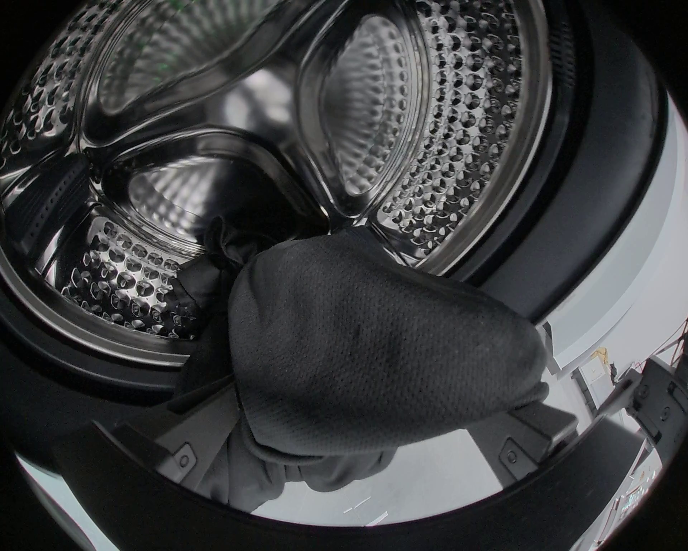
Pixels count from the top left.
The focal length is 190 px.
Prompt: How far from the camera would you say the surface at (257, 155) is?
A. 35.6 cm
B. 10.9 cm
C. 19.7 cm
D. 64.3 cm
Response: C

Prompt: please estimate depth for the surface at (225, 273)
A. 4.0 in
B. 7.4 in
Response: B

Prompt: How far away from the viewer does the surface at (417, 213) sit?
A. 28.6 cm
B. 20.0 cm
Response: A

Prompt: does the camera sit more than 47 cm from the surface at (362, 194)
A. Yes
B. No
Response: B

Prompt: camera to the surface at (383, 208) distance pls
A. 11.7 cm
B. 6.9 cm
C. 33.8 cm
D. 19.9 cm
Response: C

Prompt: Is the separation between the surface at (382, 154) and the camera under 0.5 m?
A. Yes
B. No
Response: A

